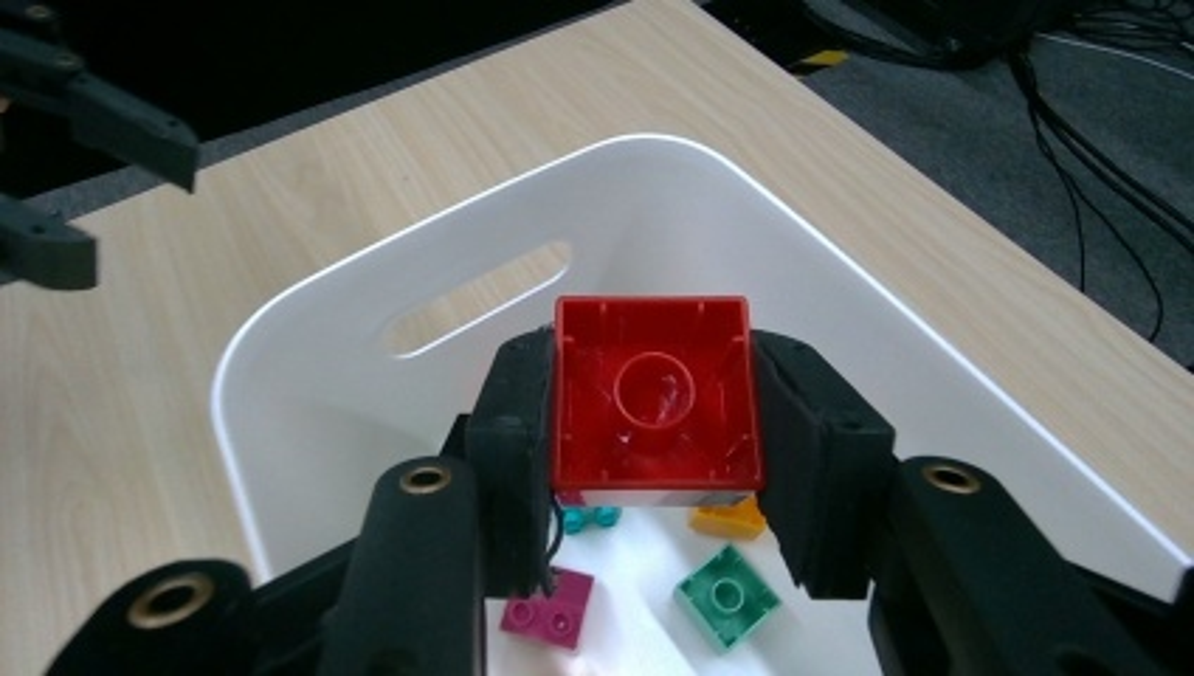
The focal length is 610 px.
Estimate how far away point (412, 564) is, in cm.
5.4
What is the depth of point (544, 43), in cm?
49.7
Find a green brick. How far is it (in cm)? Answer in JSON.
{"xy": [725, 595], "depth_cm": 25.5}
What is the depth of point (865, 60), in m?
1.490
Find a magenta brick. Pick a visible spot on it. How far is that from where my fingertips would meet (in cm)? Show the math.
Where the fingertips would meet: at (644, 373), depth: about 11.2 cm
Magenta brick: at (547, 621), depth: about 23.8 cm
Ahead = object depth - fingertip depth = 23.8 - 11.2 = 12.6 cm
Right of the fingertips: about -2.8 cm
Down from the fingertips: about 10.4 cm
Straight-line distance = sqrt(ahead^2 + right^2 + down^2) = sqrt(12.6^2 + (-2.8)^2 + 10.4^2) = 16.6 cm
